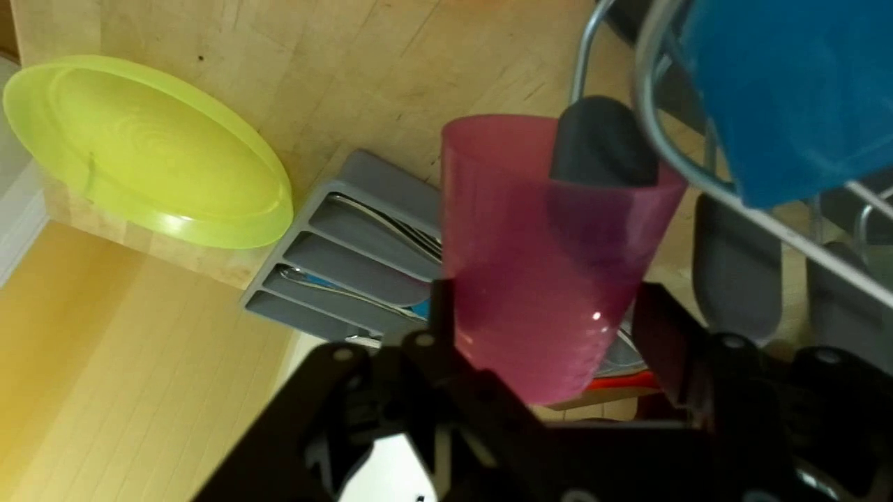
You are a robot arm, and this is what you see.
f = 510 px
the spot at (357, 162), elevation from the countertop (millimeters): 17
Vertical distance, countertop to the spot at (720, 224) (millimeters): 110
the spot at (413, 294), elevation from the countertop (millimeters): 29
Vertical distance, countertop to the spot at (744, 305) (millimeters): 134
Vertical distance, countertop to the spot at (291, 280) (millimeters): 30
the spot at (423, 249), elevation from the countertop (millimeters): 30
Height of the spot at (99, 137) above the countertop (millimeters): 0
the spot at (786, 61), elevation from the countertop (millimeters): 134
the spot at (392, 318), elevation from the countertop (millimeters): 30
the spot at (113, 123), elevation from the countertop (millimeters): 0
